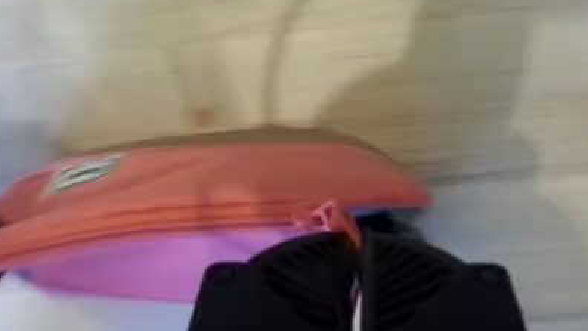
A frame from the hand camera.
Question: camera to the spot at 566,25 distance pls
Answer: about 27.0 cm

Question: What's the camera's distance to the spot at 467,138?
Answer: about 29.1 cm

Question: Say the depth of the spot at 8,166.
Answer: about 33.9 cm

